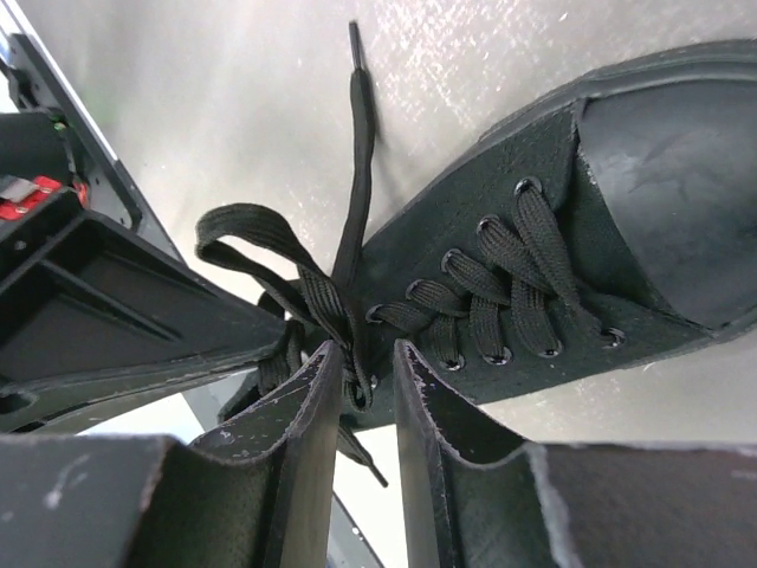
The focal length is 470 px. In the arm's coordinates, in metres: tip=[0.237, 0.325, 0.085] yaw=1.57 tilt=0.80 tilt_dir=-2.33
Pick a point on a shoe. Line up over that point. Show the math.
Shoe: pixel (584, 247)
Going straight down, the gripper lands at: (382, 340)
Gap right in the image ≈ 0.055 m
Gap up in the image ≈ 0.038 m
Image right, in the arm's axes = (cos(yaw), sin(yaw)) = (cos(1.57), sin(1.57)) = (0.001, 1.000)
Image up, in the arm's axes = (-sin(yaw), cos(yaw)) = (-1.000, 0.001)
Move = gap right × image right + gap up × image up = 0.055 × (0.001, 1.000) + 0.038 × (-1.000, 0.001) = (-0.038, 0.055) m
Target = tip + move = (0.237, 0.325) + (-0.038, 0.055) = (0.199, 0.380) m
Distance to move = √((-0.038)² + 0.055²) = 0.067 m
Lined up already (within 0.02 m)? 0.067 ≥ 0.02, so no
